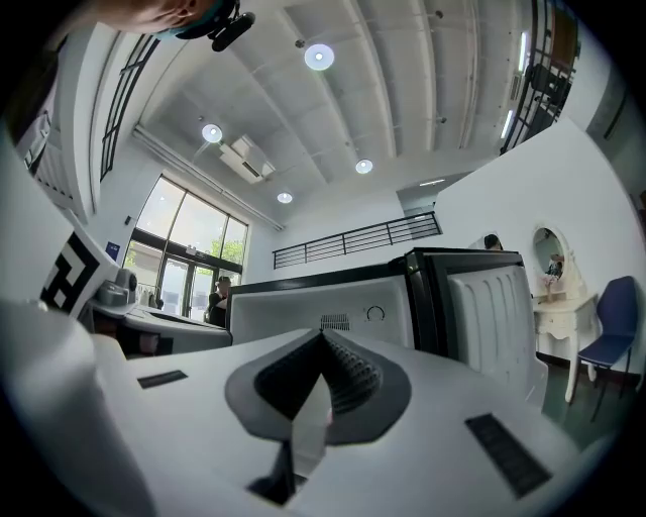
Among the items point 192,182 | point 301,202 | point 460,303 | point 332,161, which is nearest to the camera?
point 460,303

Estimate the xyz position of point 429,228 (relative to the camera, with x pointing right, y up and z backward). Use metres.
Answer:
(3.106, 0.755, -3.894)

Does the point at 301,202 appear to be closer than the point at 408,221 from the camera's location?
No

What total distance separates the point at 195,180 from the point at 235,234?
2266mm

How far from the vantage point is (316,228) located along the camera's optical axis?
18.041 ft

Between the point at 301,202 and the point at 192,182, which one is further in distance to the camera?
the point at 301,202

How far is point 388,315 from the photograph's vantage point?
1.188 ft

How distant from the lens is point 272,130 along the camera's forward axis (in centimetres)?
346.9

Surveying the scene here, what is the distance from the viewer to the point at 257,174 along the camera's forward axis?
4.133m

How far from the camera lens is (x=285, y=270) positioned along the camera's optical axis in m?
5.627

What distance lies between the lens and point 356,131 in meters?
3.795

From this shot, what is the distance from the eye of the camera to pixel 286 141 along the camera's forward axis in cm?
386.8

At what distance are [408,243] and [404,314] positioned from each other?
447.1 centimetres

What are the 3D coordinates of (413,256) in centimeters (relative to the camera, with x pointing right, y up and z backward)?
(10.5, -0.3, -16.3)

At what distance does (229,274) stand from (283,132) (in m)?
4.694

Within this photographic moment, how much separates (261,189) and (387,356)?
6545 mm

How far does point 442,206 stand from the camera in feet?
10.352

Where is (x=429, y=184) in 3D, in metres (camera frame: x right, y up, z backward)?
(3.580, 2.369, -4.251)

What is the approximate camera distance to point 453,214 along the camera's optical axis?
8.917 ft

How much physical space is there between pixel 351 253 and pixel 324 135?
12.105 feet

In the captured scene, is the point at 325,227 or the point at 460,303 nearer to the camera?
the point at 460,303

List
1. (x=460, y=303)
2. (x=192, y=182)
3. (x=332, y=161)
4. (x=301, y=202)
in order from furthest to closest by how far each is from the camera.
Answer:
1. (x=301, y=202)
2. (x=332, y=161)
3. (x=192, y=182)
4. (x=460, y=303)

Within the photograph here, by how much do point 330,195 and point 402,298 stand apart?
5926mm
